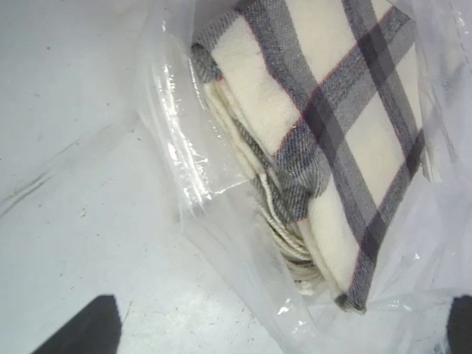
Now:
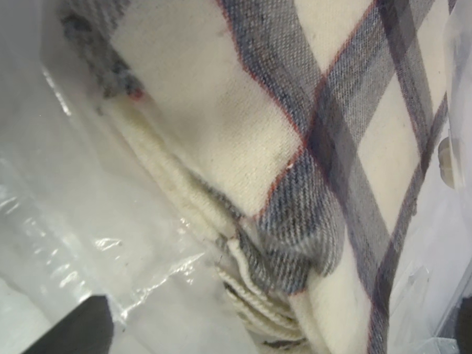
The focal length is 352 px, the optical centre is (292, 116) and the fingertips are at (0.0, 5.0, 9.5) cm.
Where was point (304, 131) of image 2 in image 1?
[302, 110]
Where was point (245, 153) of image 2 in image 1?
[269, 116]
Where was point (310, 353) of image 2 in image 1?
[316, 272]
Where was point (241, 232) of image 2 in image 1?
[268, 174]
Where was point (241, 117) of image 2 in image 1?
[267, 96]
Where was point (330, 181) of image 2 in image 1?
[320, 143]
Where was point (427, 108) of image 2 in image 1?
[410, 122]
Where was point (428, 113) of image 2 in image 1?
[411, 126]
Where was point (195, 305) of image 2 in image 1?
[241, 217]
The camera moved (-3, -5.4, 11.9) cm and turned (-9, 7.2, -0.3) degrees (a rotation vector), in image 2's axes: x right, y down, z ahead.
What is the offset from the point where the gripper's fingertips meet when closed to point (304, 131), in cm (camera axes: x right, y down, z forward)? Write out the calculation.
Same point in image 1: (302, 110)
Lens distortion: small
With the camera's turn undone = (302, 110) rotated by (9, -7.2, 0.3) degrees = (258, 54)
Parallax in y = 54 - 131 = -77 px
Pixels from centre = 54 - 116 = -62 px
Depth = (focal length * move down - pixels from centre * move ahead) / parallax = (352 * (-5.4) - (-62) * 11.9) / (-77) = (-1900.8 - (-737.8)) / (-77) = -1163 / (-77) = 15.1 cm
Right of the camera = (x - centre x) * depth / focal length = (304 - 292) * 15.1 / 352 = 0.5 cm
Down from the camera = (y - centre y) * depth / focal length = (131 - 116) * 15.1 / 352 = 0.6 cm
From the fingertips = (right, down, depth) - fingertips = (0.5, 0.6, 15.1) - (0.0, 5.0, 9.5) = (0.5, -4.4, 5.6) cm
Between the fingers? no
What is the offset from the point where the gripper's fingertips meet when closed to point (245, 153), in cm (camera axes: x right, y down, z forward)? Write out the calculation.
Same point in image 1: (269, 116)
Lens distortion: small
With the camera's turn undone = (269, 116) rotated by (9, -7.2, 0.3) degrees = (223, 59)
Parallax in y = 59 - 153 = -94 px
Pixels from centre = 59 - 116 = -57 px
Depth = (focal length * move down - pixels from centre * move ahead) / parallax = (352 * (-5.4) - (-57) * 11.9) / (-94) = (-1900.8 - (-678.3)) / (-94) = -1222.5 / (-94) = 13.0 cm
Right of the camera = (x - centre x) * depth / focal length = (245 - 292) * 13.0 / 352 = -1.7 cm
Down from the camera = (y - centre y) * depth / focal length = (153 - 116) * 13.0 / 352 = 1.4 cm
From the fingertips = (right, down, depth) - fingertips = (-1.7, 1.4, 13.0) - (0.0, 5.0, 9.5) = (-1.7, -3.6, 3.5) cm
Between the fingers? no
